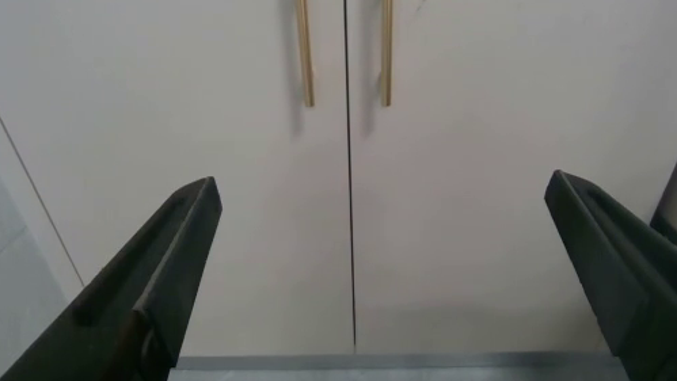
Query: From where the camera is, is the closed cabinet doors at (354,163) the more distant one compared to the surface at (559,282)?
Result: No
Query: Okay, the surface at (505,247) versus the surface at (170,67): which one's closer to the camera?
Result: The surface at (170,67)
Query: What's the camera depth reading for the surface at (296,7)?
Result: Roughly 0.413 m
